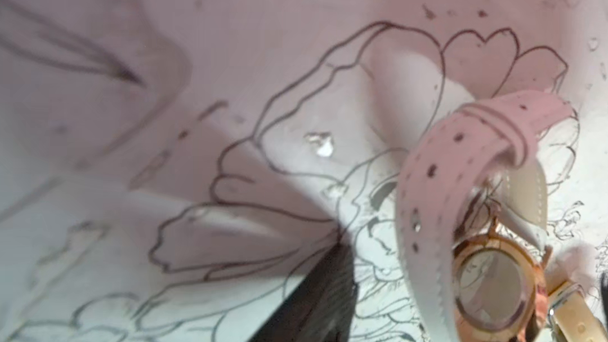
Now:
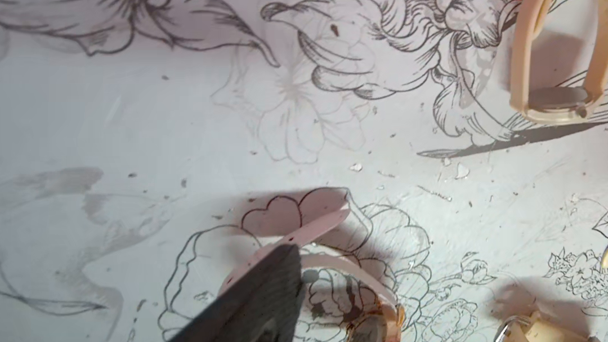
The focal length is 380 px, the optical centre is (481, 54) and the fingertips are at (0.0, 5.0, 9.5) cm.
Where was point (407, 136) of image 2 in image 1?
out of view
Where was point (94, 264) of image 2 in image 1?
out of view
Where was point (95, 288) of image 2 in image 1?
[146, 30]
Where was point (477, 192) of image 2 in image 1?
out of view
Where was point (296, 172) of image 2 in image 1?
[549, 6]
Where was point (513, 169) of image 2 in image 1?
out of view
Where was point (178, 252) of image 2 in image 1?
[337, 41]
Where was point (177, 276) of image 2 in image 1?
[306, 84]
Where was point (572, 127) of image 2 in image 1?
out of view
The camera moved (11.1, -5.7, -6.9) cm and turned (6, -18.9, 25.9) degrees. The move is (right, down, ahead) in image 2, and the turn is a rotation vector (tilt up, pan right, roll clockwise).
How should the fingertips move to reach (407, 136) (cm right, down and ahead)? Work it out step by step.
Match in image 1: out of view, so can't triangulate
Estimated depth ~ 16.3 cm
Right of the camera ~ -3.2 cm
Down from the camera ~ 3.3 cm
From the fingertips = (right, down, depth) - fingertips = (-3.2, 3.3, 16.3) - (0.0, 5.0, 9.5) = (-3.2, -1.7, 6.8) cm
Is that point where the fingertips would close? no
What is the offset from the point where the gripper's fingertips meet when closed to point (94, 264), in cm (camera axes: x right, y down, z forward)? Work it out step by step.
Match in image 1: out of view, so can't triangulate
Estimated depth ~ 13.0 cm
Right of the camera ~ -13.3 cm
Down from the camera ~ 6.8 cm
From the fingertips = (right, down, depth) - fingertips = (-13.3, 6.8, 13.0) - (0.0, 5.0, 9.5) = (-13.3, 1.8, 3.5) cm
Is that point where the fingertips would close? no
